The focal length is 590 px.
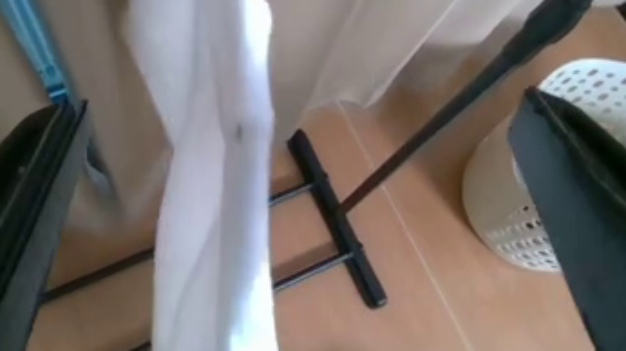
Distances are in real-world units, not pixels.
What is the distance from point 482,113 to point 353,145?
0.327 m

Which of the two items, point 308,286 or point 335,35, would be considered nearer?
point 335,35

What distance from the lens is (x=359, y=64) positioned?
1.148 m

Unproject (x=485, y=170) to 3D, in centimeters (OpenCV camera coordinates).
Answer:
(33.7, -1.2, 120.5)

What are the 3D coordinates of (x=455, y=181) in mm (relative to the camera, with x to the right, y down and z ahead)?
(311, 11, 1354)

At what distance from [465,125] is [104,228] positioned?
834mm

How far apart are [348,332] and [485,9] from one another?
26.38 inches

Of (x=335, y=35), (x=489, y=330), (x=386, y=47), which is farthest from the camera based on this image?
(x=489, y=330)

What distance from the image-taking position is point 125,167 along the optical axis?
0.914 metres

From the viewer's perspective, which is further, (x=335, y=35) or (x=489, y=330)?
(x=489, y=330)

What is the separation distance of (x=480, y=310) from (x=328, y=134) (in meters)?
0.484

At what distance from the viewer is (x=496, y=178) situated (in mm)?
1141

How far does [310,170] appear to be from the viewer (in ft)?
4.135

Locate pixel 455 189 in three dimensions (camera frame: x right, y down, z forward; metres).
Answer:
(0.310, 0.027, 1.349)

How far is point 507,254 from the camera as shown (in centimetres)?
125.6

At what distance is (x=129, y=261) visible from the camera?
1.137 metres

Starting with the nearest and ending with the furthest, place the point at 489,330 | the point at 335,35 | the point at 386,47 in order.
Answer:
the point at 335,35 < the point at 386,47 < the point at 489,330

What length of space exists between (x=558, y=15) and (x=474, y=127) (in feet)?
3.039

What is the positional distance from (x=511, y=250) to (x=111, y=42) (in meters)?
0.938

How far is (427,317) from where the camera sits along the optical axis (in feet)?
4.103

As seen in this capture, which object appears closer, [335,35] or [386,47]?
[335,35]

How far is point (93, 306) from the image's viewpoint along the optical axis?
1115 millimetres

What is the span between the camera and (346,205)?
1.159 meters
